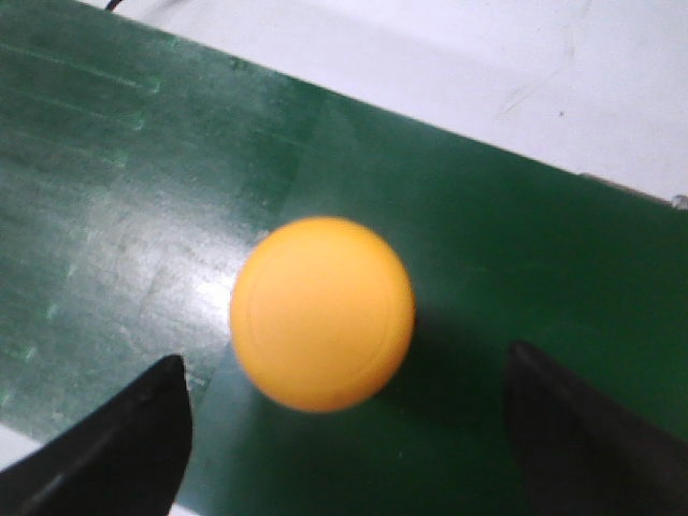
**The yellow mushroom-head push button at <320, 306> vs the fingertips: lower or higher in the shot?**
Higher.

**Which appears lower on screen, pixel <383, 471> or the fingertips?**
Pixel <383, 471>.

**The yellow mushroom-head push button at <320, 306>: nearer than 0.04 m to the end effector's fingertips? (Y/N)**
Y.

